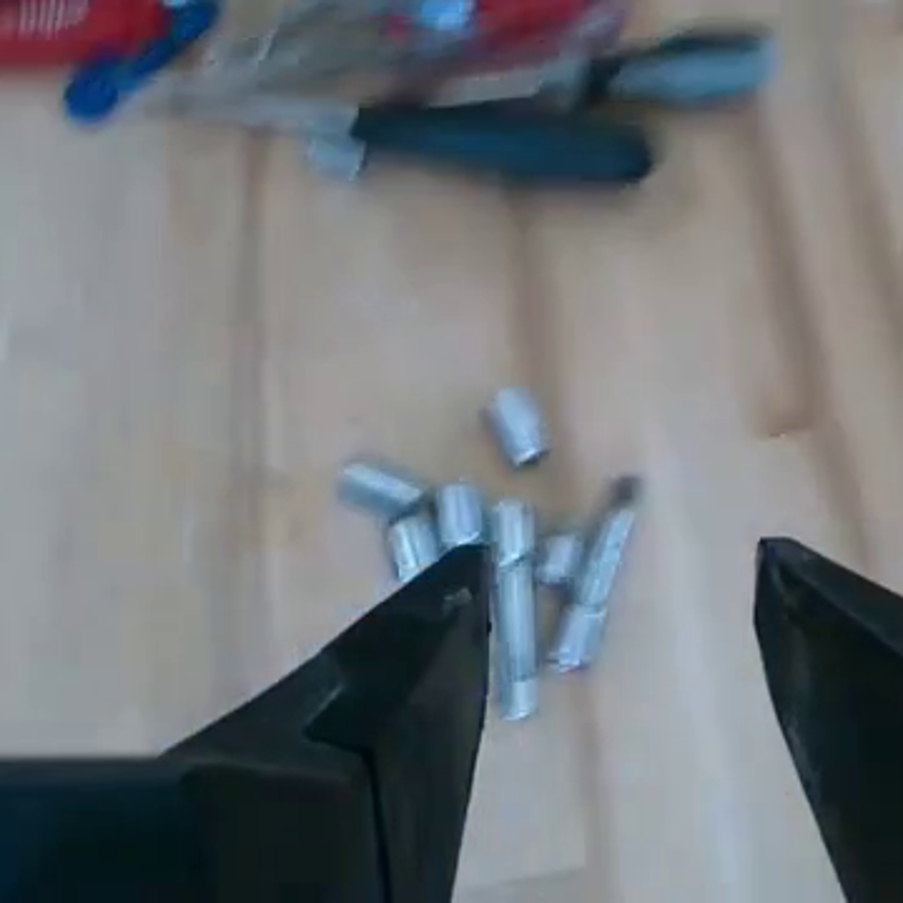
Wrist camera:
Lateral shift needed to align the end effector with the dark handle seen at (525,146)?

Left: 1.5 centimeters

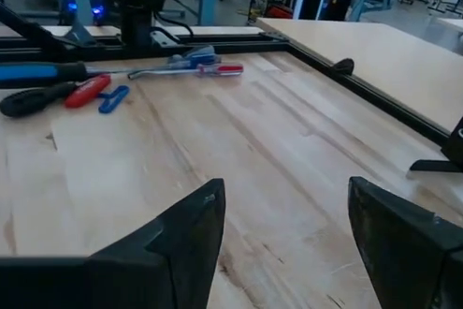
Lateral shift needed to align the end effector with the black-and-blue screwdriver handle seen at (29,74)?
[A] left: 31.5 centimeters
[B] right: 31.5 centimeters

[A] left: 31.5 centimeters

